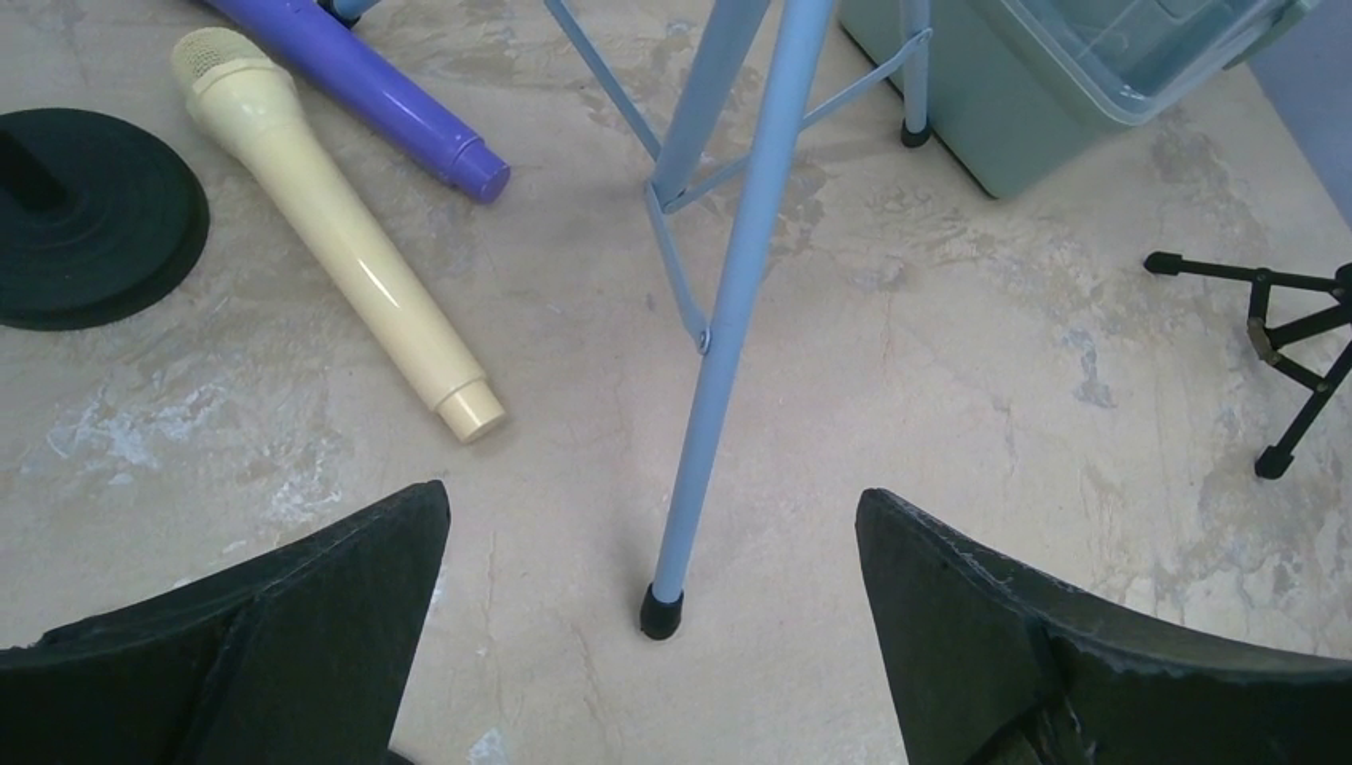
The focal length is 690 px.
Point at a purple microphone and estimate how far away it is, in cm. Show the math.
Position in the image: (321, 51)
Endpoints: (347, 103), (381, 58)
Size in pixels = sqrt((381 - 347)^2 + (103 - 58)^2) = 56 px
True size ≈ 3.0 cm
Depth = focal length * true size / size in pixels = 690 * 3.0 / 56 = 37.0 cm
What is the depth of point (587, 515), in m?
0.340
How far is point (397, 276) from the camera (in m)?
0.322
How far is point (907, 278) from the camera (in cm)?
44.1
